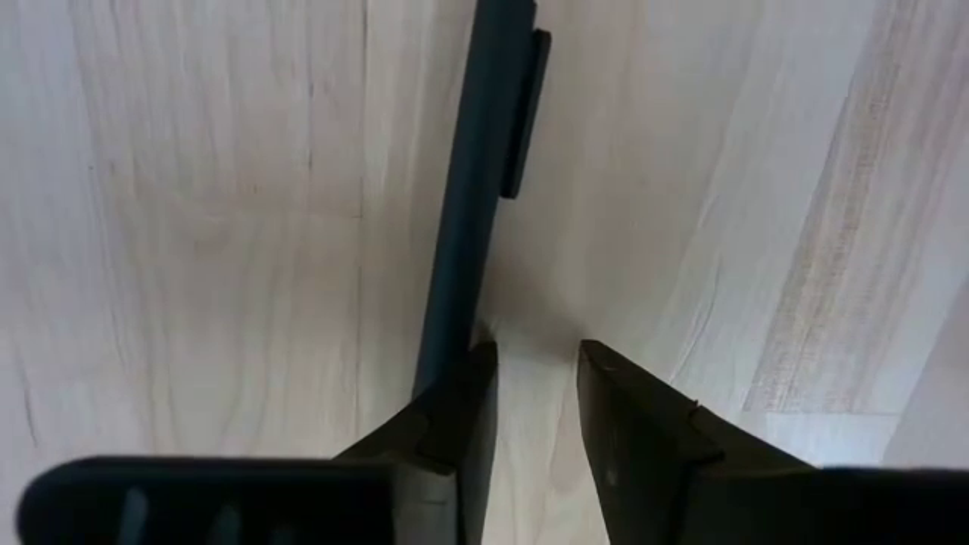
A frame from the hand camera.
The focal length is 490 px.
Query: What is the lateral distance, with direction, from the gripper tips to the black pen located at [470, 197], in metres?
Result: Left 0.014 m
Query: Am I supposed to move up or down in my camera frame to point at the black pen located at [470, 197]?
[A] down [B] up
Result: B
